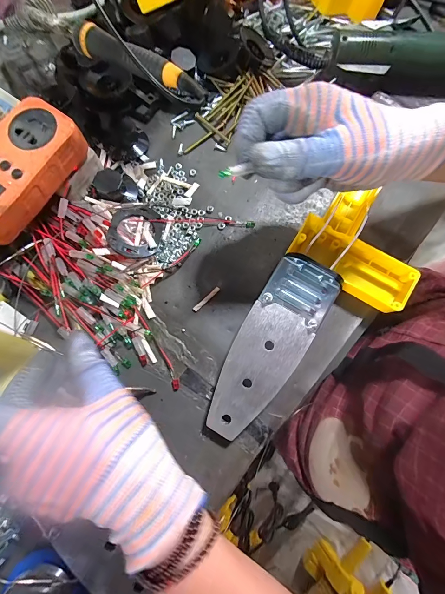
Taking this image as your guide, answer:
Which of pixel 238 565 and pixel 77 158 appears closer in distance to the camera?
pixel 238 565

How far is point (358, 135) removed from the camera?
184mm

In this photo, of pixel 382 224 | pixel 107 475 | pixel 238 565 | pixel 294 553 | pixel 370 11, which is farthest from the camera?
pixel 294 553

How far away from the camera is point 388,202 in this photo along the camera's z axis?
1.038ft

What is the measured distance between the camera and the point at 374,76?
1.107 ft

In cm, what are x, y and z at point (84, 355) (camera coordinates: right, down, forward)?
(-9.2, 3.9, 19.8)

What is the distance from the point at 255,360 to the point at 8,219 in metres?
0.24

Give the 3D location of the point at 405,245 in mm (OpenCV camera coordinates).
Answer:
(188, -53, 306)

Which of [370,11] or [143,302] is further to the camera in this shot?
[370,11]

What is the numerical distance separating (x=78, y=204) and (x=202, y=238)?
132mm

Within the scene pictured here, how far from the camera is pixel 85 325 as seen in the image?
0.27m

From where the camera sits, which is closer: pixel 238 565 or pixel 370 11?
pixel 238 565

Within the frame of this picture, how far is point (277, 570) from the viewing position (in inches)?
35.19

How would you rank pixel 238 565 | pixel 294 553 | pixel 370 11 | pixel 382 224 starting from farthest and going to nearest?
pixel 294 553
pixel 370 11
pixel 382 224
pixel 238 565

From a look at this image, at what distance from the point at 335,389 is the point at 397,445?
109 mm

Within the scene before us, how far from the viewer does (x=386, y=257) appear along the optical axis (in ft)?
0.92

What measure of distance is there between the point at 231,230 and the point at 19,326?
0.22 metres

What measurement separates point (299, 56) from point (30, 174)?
1.013 ft

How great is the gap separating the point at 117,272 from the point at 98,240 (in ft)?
0.11

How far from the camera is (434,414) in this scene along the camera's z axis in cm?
24.2

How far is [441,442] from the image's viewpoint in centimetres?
22.4

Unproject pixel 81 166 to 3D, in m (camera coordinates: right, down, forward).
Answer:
(-0.139, -0.128, 0.292)

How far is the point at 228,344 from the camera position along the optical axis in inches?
11.18
